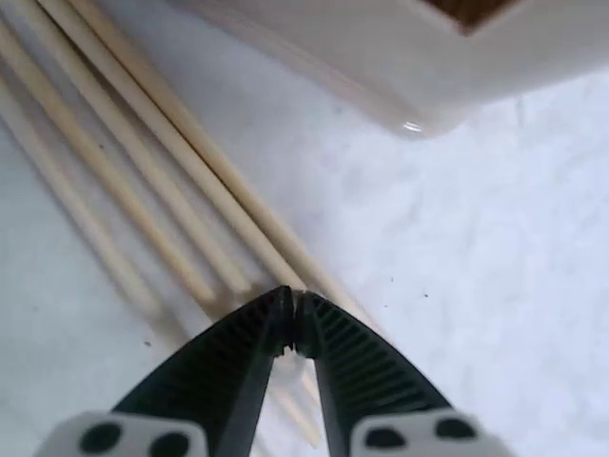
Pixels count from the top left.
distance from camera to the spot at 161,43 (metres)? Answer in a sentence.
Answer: The spot at 161,43 sits 0.115 m from the camera.
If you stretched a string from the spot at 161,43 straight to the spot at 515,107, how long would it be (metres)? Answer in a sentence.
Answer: The segment joining the spot at 161,43 and the spot at 515,107 has a length of 0.103 m.
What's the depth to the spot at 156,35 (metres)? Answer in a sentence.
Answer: The range from the camera to the spot at 156,35 is 0.115 m.
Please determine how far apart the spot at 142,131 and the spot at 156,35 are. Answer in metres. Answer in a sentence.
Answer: The spot at 156,35 lies at a distance from the spot at 142,131 of about 0.026 m.
